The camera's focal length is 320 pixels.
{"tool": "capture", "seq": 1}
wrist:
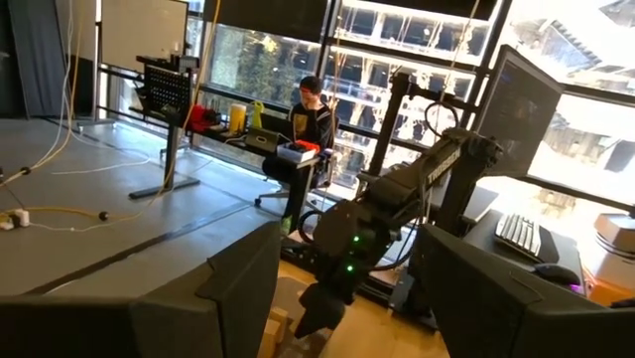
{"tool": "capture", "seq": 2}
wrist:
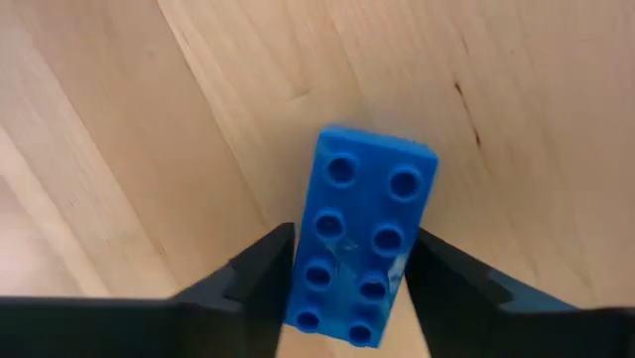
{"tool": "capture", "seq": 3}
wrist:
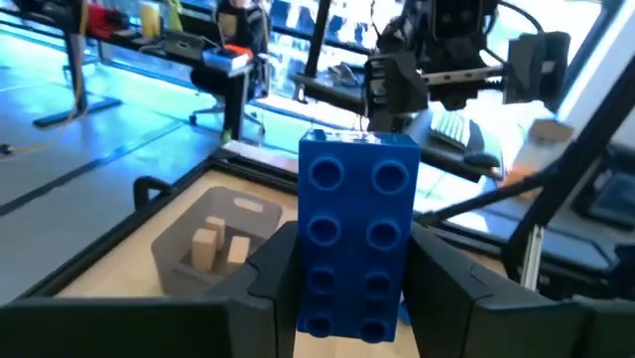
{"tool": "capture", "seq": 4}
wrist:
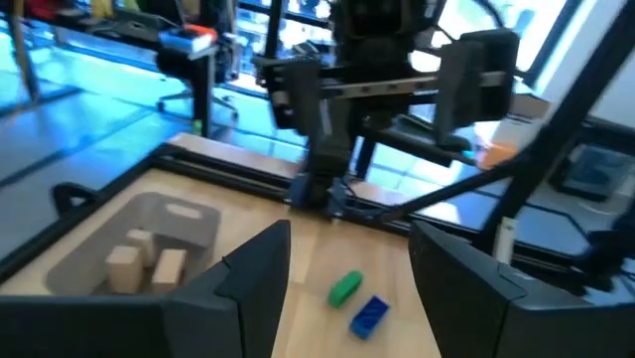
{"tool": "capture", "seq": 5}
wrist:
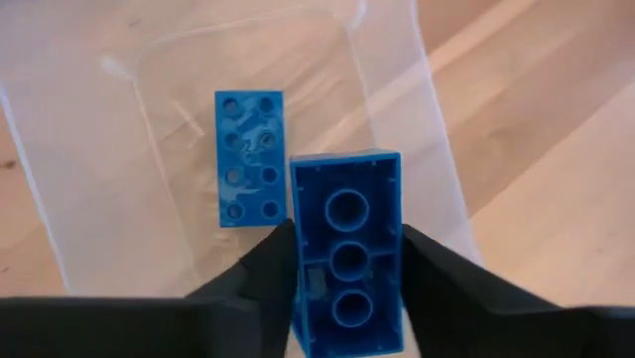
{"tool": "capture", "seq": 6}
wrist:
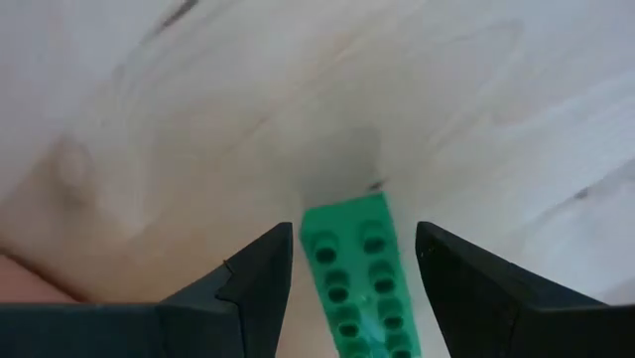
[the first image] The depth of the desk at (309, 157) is 8 feet.
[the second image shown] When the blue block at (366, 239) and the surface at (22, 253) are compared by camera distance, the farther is the surface at (22, 253).
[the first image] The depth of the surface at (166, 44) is 12 feet.
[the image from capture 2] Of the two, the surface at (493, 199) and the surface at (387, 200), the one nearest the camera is the surface at (387, 200).
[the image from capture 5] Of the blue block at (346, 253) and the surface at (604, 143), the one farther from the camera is the surface at (604, 143).
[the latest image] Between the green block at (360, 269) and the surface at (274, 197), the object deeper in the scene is the surface at (274, 197).
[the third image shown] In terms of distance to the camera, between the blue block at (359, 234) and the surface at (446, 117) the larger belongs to the surface at (446, 117).
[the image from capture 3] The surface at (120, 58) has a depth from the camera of 13 feet.
